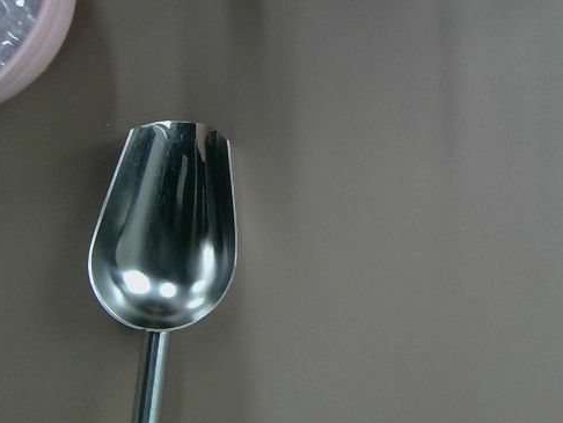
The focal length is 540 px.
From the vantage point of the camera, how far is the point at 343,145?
390 mm

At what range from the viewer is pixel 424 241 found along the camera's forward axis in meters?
0.388

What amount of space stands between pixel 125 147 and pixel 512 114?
0.276m

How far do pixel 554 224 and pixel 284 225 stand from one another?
19.8 cm

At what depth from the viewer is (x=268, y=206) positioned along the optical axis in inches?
15.53

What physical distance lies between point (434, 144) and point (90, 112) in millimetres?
252

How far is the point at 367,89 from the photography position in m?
0.388

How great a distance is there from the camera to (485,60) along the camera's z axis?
38.2 centimetres

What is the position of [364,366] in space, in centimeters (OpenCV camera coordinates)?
(6.1, 11.5, 39.3)

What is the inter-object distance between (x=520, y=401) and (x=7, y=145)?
0.423 meters

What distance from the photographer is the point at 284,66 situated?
1.283ft

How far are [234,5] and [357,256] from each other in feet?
0.666

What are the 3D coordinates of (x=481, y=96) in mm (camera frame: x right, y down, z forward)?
(145, -83, 383)

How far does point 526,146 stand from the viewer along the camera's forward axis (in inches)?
15.03

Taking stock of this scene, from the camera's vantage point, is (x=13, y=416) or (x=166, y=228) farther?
(x=13, y=416)

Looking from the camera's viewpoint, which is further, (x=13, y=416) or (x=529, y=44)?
(x=13, y=416)

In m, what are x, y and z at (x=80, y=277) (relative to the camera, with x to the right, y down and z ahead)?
(-0.148, 0.049, 0.404)

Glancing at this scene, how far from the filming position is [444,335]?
1.275 ft

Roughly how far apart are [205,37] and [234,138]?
0.075 m

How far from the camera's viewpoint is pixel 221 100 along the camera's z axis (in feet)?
1.294
